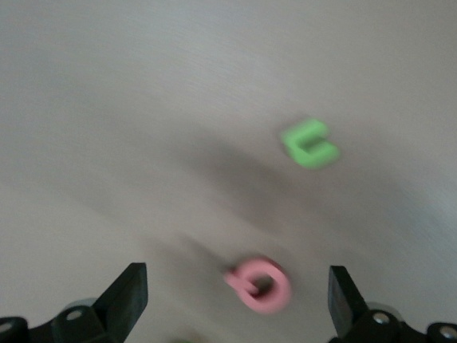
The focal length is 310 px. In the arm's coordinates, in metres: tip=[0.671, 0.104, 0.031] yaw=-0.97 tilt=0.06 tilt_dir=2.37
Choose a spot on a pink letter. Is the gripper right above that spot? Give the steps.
Pink letter: at (259, 284)
Spot straight below the gripper: (245, 253)
Offset right in the image ≈ 0.009 m
Offset up in the image ≈ -0.021 m
Image right, in the arm's axes = (cos(yaw), sin(yaw)) = (cos(-0.97), sin(-0.97)) = (0.565, -0.825)
Image up, in the arm's axes = (-sin(yaw), cos(yaw)) = (0.825, 0.565)
Move = offset right · image right + offset up · image up = 0.009 · (0.565, -0.825) + (-0.021) · (0.825, 0.565) = (-0.012, -0.019) m
New position = tip + move = (0.671, 0.104) + (-0.012, -0.019) = (0.659, 0.085) m
Length of the move = √((-0.012)² + (-0.019)²) = 0.022 m
Lined up (within 0.02 m)? 0.022 ≥ 0.02, so no
